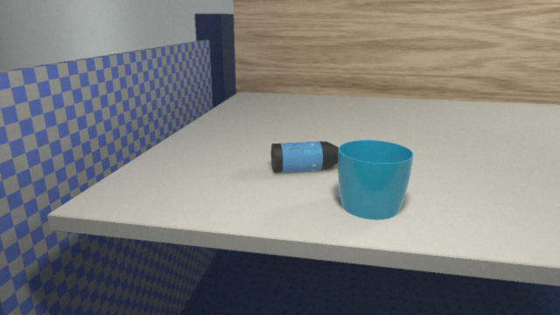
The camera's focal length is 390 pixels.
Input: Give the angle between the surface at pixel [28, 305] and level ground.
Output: 90 degrees.
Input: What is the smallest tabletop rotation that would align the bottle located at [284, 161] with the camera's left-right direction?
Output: 10 degrees.
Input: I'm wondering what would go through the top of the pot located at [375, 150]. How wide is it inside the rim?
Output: 112 millimeters.
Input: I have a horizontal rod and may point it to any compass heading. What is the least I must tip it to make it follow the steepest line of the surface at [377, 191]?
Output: 85 degrees.
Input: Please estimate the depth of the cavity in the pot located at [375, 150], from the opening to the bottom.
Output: 89 millimeters.
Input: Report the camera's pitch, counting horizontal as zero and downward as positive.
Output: 20 degrees.
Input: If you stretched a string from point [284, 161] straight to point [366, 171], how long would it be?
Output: 218 millimeters.
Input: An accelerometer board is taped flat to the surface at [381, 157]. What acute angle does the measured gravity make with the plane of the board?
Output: 3 degrees.
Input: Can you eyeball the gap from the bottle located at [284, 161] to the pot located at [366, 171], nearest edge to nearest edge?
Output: 95 millimeters.
